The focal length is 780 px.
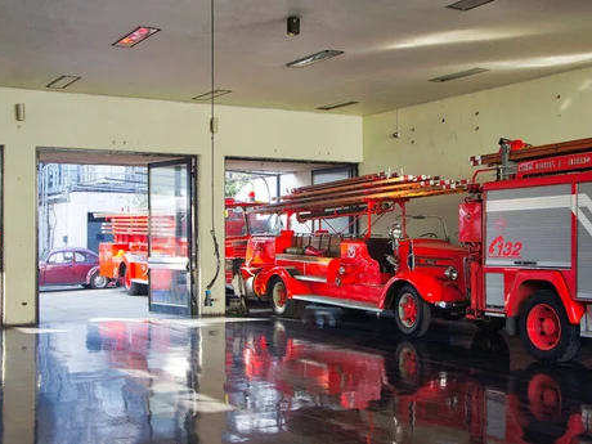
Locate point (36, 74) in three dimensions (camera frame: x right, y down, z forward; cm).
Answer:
(-426, -243, 1280)

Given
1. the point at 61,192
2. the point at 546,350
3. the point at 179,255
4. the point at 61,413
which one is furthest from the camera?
the point at 61,192

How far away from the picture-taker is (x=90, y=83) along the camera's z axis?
13640mm

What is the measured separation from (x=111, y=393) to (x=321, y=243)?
7.78 metres

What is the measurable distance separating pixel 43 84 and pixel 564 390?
9.98m

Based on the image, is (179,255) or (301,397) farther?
(179,255)

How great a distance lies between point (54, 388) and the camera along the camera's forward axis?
25.7 feet

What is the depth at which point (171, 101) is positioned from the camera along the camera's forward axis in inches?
602

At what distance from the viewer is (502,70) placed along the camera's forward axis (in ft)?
42.7

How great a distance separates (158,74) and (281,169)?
7.17 metres

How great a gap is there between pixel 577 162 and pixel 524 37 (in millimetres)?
2367

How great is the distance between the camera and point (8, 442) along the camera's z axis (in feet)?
18.9

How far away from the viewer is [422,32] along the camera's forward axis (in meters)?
10.7

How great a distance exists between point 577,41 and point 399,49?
8.11 feet

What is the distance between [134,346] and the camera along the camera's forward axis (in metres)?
10.9

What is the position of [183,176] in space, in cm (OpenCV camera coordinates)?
(-227, -91, 1574)

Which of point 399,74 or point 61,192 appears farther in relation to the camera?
point 61,192

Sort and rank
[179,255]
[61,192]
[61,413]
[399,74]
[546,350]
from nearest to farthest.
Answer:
[61,413]
[546,350]
[399,74]
[179,255]
[61,192]

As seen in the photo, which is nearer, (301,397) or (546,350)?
(301,397)

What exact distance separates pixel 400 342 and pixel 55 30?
648 cm

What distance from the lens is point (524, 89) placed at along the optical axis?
13.8 m

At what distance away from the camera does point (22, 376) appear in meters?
8.53

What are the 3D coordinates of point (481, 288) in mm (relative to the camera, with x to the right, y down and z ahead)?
(2515, 906, 10678)
